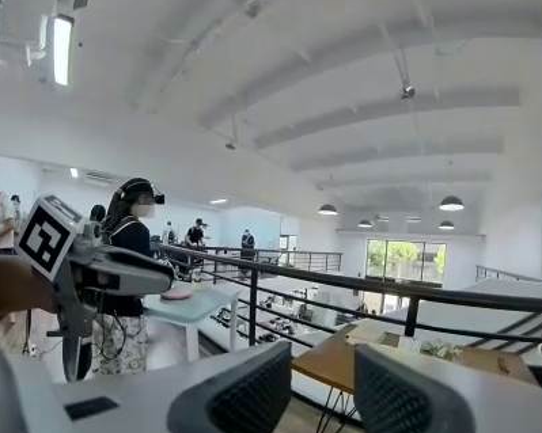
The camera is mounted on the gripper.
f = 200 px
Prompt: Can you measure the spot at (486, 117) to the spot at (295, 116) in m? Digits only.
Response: 3.62

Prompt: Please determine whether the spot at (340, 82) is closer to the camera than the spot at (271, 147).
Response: Yes.

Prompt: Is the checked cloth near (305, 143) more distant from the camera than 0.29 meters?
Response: Not in this picture.

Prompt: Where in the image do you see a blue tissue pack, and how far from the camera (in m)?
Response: Can't see any blue tissue pack.

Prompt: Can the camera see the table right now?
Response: Yes.

